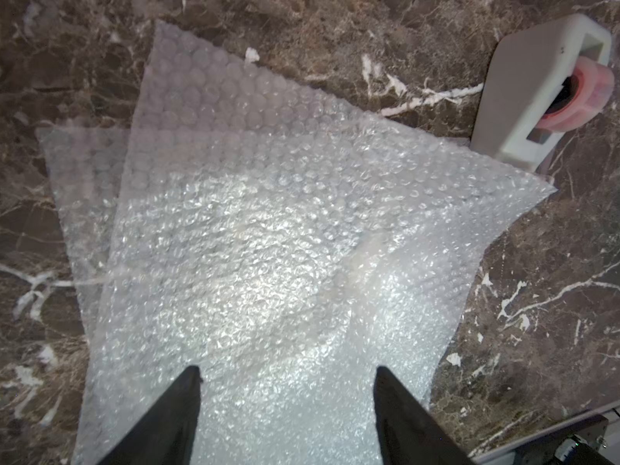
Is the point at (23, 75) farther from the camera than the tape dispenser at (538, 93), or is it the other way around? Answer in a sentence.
Looking at the point at (23, 75) and the tape dispenser at (538, 93), the one further back is the tape dispenser at (538, 93).

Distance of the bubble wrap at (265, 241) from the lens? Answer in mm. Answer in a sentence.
The bubble wrap at (265, 241) appears at a camera distance of 190 millimetres.

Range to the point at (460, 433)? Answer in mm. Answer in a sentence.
Judging by eye, the point at (460, 433) is 342 millimetres from the camera.

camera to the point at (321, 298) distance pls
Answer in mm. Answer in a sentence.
The z-distance from the camera to the point at (321, 298) is 220 millimetres.

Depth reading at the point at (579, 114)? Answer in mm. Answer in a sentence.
The estimated depth of the point at (579, 114) from the camera is 203 millimetres.

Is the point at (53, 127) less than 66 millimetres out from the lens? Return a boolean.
False

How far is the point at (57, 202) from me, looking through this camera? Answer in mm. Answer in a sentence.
Relative to the camera, the point at (57, 202) sits at a depth of 138 millimetres.

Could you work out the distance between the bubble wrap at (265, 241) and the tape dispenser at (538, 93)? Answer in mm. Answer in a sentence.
A string stretched from the bubble wrap at (265, 241) to the tape dispenser at (538, 93) would measure 223 millimetres.

